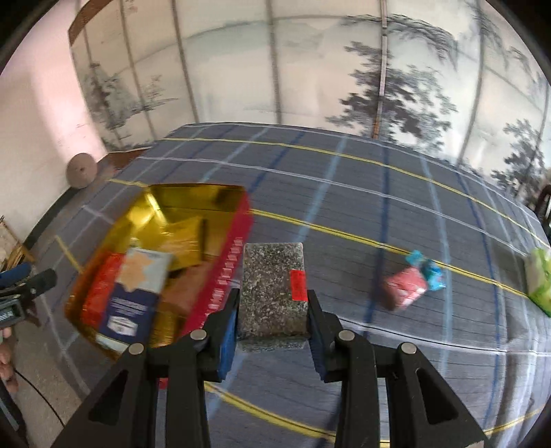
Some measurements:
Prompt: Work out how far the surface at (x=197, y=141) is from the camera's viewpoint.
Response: Roughly 50.6 centimetres.

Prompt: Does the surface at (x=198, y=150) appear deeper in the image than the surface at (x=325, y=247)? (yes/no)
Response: Yes.

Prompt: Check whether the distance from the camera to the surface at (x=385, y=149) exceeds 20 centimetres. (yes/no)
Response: Yes.

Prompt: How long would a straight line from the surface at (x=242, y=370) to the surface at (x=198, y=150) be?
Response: Straight line: 47.3 centimetres.

